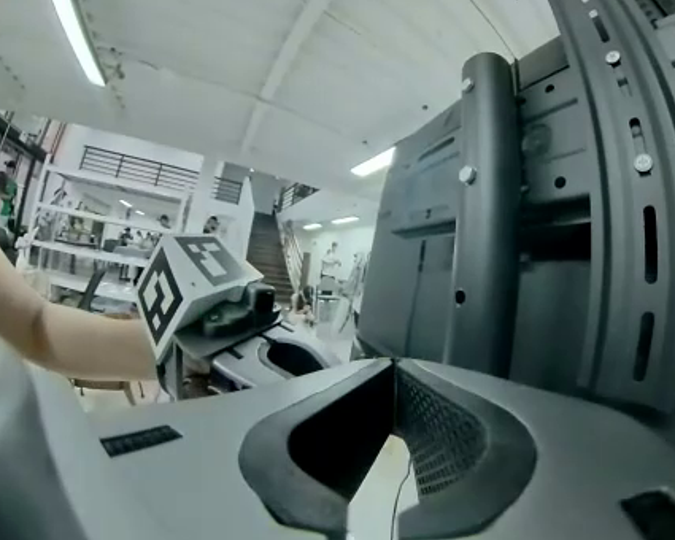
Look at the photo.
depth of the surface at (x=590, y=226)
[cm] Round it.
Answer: 11
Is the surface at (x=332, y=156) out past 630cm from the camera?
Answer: no
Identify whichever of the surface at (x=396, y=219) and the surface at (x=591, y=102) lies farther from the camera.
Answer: surface at (x=396, y=219)
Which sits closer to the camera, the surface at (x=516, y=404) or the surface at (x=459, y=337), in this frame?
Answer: surface at (x=516, y=404)
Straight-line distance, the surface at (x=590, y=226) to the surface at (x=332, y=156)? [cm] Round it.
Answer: 348
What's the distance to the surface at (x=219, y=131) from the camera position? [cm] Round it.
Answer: 278
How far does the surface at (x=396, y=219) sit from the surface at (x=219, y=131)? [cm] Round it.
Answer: 336
